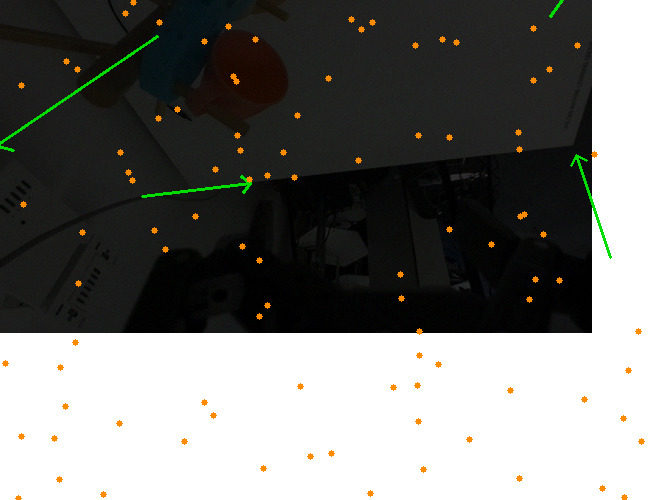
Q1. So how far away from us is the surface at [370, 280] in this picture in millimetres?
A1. 1402

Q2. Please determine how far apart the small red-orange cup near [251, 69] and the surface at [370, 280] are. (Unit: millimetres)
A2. 1325

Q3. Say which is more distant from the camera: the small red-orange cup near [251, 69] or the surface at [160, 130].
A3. surface at [160, 130]

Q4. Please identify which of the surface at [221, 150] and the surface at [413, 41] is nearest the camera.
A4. surface at [413, 41]

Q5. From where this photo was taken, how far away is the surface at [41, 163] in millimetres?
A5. 519

